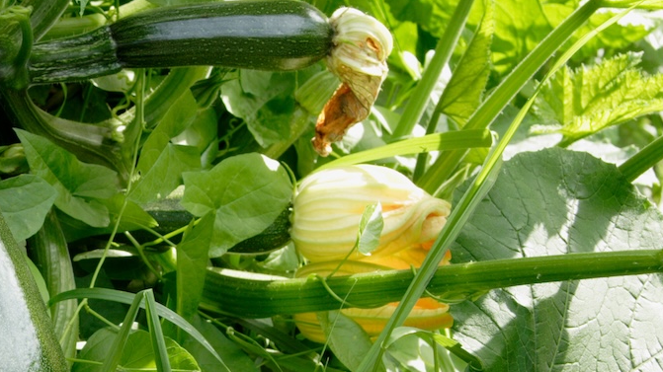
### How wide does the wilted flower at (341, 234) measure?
That'd be about 8.7 centimeters.

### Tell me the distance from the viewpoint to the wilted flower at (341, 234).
Approximately 78.5 centimeters.

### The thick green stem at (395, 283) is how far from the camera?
Depth: 74.9 centimeters.

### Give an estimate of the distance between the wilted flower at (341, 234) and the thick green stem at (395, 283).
It comes to 5.1 centimeters.

